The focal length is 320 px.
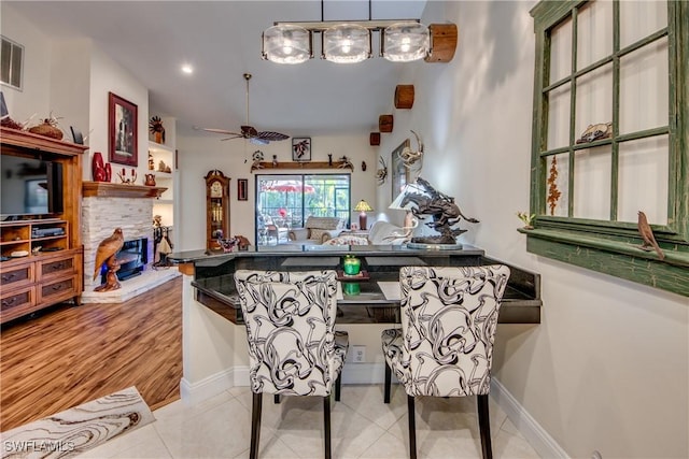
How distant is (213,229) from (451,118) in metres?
6.66

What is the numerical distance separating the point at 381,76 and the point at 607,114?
12.8 ft

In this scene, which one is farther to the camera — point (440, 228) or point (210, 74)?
point (210, 74)

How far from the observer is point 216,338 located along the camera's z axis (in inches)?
83.4

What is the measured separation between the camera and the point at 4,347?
2768 millimetres

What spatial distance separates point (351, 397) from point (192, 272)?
1.28 metres

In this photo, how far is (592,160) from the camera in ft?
4.17

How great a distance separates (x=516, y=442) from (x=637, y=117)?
1.61 meters

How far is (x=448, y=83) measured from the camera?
2877 millimetres

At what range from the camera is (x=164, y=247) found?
6020 mm

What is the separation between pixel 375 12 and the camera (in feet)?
10.6

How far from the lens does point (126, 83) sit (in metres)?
4.55

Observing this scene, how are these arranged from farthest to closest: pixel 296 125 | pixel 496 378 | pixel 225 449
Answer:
pixel 296 125, pixel 496 378, pixel 225 449

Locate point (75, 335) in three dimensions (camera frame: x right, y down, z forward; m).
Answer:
(-2.54, 1.01, 3.03)

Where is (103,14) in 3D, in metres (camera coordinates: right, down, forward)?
(-2.50, -2.24, 3.34)

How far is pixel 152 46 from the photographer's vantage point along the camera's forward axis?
3.89 meters

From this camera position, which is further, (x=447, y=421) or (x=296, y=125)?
(x=296, y=125)

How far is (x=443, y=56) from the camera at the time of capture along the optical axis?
2.78 meters

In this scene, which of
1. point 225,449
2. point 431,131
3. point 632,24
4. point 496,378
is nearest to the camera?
point 632,24

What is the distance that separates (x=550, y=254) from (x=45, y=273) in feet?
15.0

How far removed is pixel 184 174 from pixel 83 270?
4563mm

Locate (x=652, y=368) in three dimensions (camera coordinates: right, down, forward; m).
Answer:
(0.98, 0.44, 1.02)

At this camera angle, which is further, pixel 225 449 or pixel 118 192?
pixel 118 192
